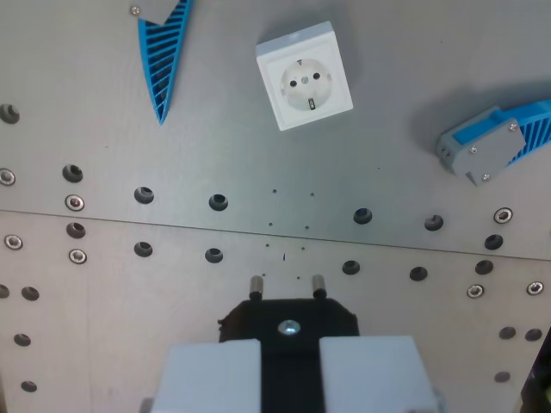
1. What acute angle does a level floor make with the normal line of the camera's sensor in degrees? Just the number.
63
